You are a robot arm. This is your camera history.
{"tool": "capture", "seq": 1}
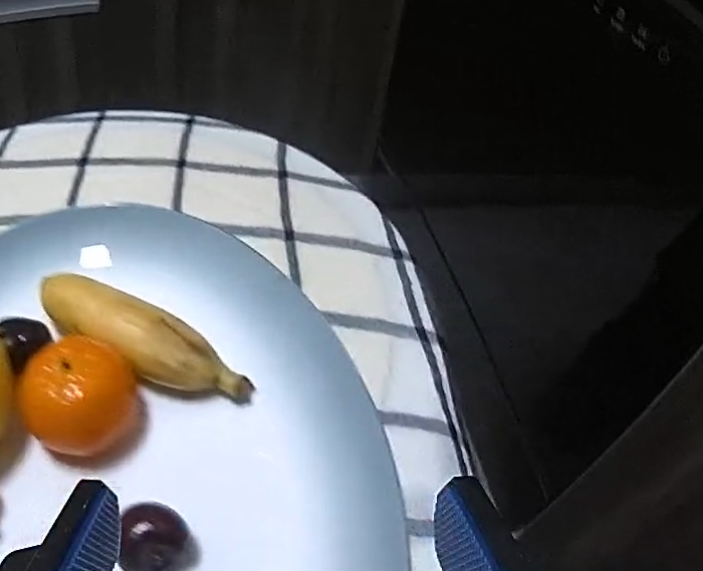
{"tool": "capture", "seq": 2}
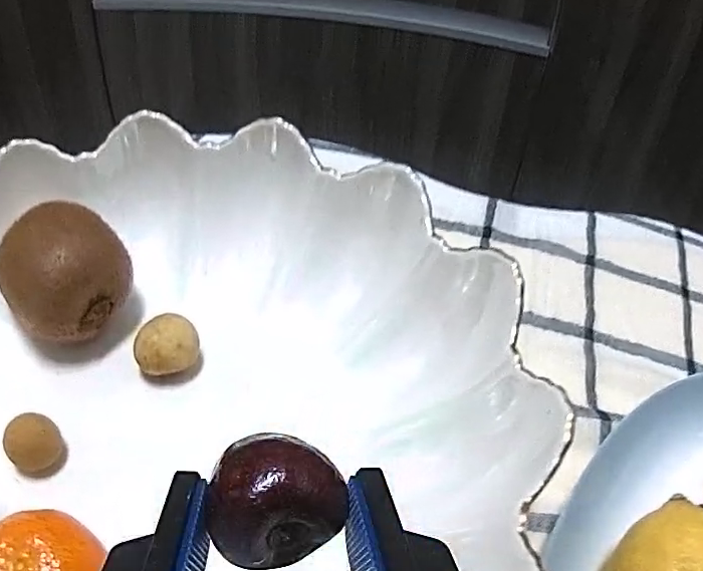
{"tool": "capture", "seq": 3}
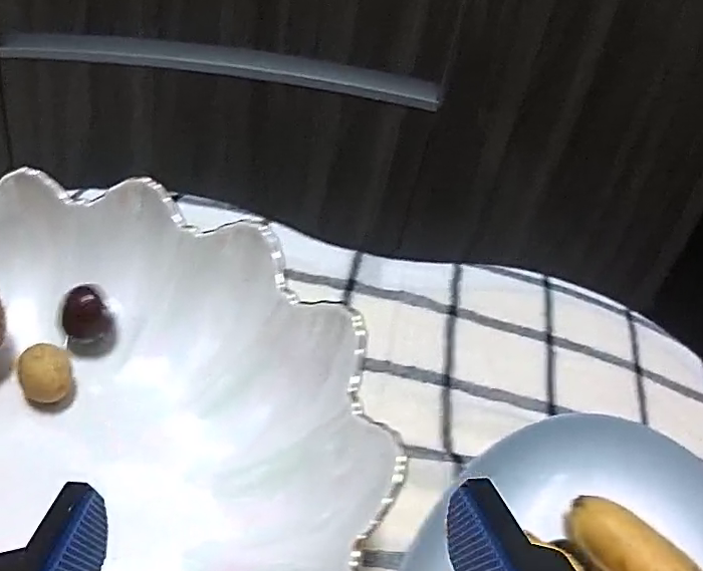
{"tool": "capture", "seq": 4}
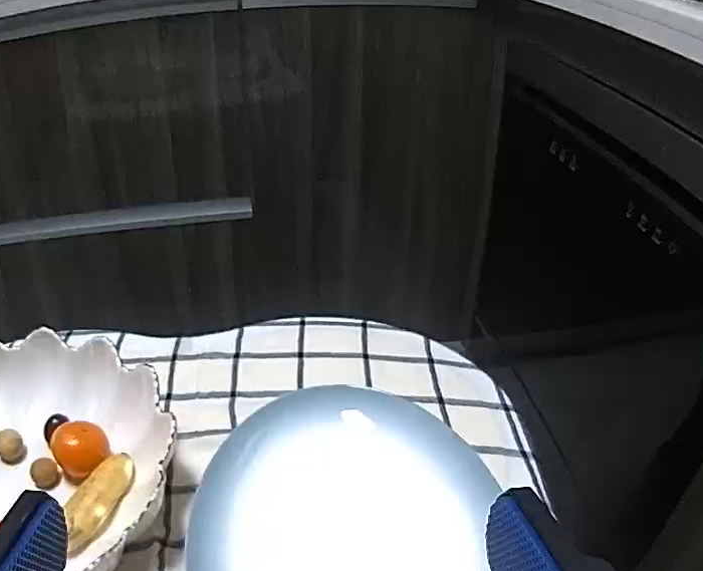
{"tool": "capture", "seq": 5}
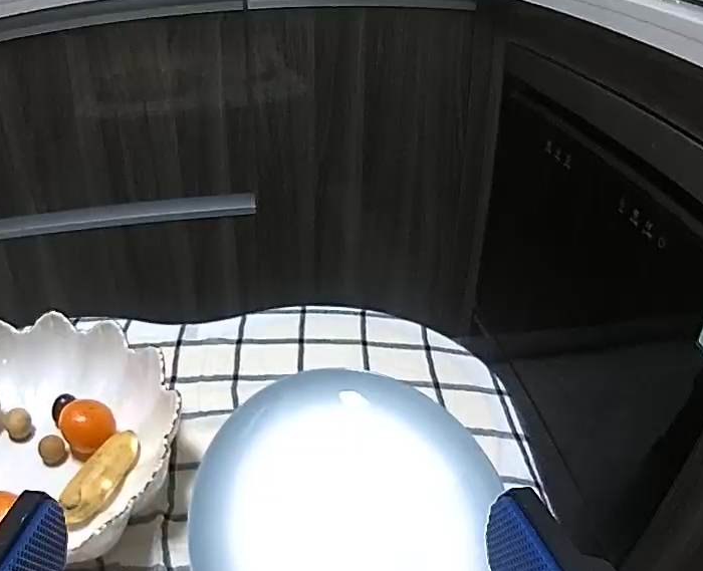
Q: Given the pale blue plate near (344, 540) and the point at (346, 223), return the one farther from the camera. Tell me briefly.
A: Farther: the point at (346, 223)
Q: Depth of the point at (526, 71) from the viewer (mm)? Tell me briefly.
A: 864 millimetres from the camera.
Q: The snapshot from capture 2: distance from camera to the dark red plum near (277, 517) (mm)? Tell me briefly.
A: Roughly 109 millimetres.
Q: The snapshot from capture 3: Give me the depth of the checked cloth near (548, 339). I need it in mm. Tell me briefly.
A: Approximately 358 millimetres.
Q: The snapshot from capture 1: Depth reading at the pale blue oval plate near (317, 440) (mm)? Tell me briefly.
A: Somewhere near 244 millimetres.
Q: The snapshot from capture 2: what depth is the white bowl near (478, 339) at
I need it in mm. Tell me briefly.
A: Around 227 millimetres.
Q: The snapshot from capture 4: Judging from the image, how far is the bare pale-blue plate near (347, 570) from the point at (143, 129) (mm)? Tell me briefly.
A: Somewhere around 739 millimetres.
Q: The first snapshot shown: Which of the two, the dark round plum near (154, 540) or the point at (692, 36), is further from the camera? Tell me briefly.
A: I think the point at (692, 36).
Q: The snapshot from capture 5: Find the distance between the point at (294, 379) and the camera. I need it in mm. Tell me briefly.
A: 533 millimetres or so.
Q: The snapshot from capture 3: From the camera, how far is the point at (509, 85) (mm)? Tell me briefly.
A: Somewhere near 730 millimetres.
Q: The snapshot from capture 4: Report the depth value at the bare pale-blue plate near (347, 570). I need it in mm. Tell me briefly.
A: 395 millimetres, roughly.
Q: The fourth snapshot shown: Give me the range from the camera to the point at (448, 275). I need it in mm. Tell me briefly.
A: 1162 millimetres.
